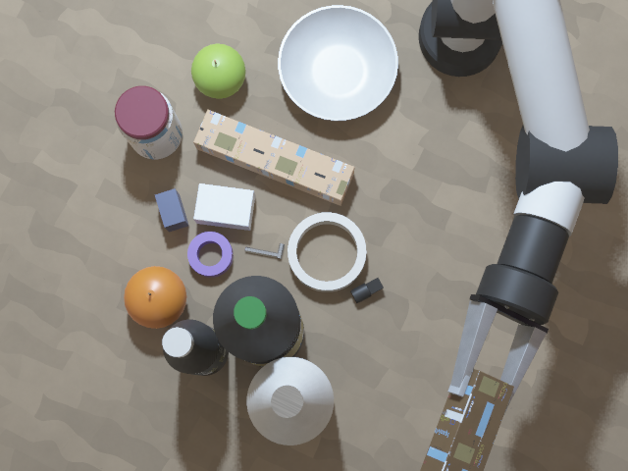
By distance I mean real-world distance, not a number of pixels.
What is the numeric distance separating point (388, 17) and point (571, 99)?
0.387m

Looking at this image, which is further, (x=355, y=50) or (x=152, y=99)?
(x=355, y=50)

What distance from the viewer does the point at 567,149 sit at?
3.330ft

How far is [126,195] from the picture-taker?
128.7 cm

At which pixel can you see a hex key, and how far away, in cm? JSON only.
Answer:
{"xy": [266, 252], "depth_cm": 126.6}

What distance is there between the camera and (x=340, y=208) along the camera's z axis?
1.280 m

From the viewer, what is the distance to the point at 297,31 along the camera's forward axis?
1290 mm

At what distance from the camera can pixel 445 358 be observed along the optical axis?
49.14 inches

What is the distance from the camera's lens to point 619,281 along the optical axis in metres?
1.260

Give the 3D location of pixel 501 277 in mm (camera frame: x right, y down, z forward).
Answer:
(188, 42, 1005)

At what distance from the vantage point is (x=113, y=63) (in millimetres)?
1314

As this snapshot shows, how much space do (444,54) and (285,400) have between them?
54.5 centimetres

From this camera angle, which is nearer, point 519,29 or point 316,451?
point 519,29

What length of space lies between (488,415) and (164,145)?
52.0 centimetres

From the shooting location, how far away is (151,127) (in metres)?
1.188

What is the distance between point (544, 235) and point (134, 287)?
0.489 metres

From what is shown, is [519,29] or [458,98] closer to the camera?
[519,29]

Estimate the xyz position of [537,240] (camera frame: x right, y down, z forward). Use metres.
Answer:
(0.225, 0.005, 1.012)
